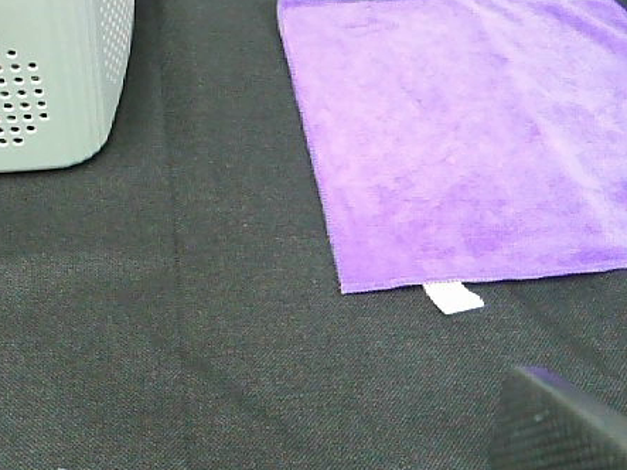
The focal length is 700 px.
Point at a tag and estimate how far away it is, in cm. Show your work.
Pixel: (453, 299)
Endpoints: (430, 298), (481, 298)
Size in the image = 481 − 430 = 51 px
Actual size ≈ 3.1 cm
Depth = focal length × actual size ÷ size in the image = 700 × 3.1 ÷ 51 = 42.5 cm
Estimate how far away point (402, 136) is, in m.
0.523
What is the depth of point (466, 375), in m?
0.395
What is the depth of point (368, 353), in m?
0.403
